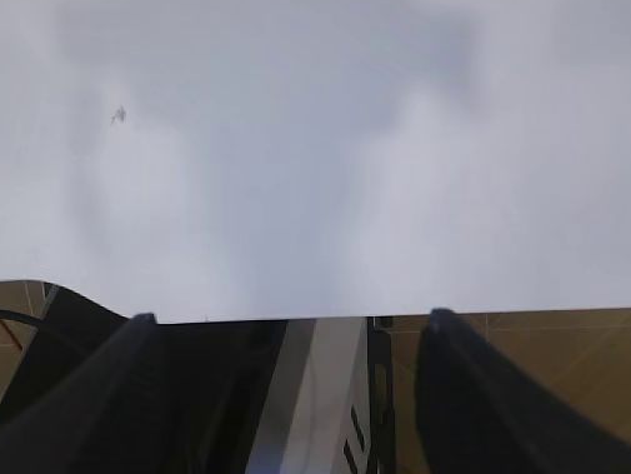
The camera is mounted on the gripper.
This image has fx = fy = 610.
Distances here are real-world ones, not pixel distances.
As the crow flies, point 159,1 to point 442,221 is 15 cm.
A straight line from point 330,58 to point 561,194 would be 11 cm long.
Between point 561,194 and point 610,329, the one that lies farther from the camera is point 610,329.
Point 103,440 and point 305,170 sit about 18 cm from each other.
The picture puts point 305,170 at a depth of 26 cm.
In this photo, of point 330,58 and point 103,440, the one closer to the camera is point 103,440.
Point 442,221 is at a depth of 26 cm.
